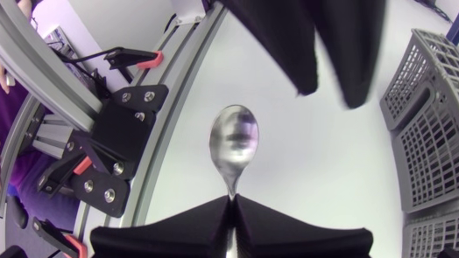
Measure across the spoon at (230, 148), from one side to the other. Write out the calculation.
True size ≈ 4.0 cm
Opposite edges: (221, 176), (245, 106)
Apparent size = √((245 − 221)² + (176 − 106)²) = 74 px
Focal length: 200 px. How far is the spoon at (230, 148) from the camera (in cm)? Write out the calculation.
Distance = focal length × true size ÷ apparent size = 200 × 4.0 ÷ 74 = 10.8 cm
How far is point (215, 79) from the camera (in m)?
0.272
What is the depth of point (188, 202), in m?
0.200
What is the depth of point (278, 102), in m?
0.236
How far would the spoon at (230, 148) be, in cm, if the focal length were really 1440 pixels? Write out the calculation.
Distance = focal length × true size ÷ apparent size = 1440 × 4.0 ÷ 74 = 77.8 cm
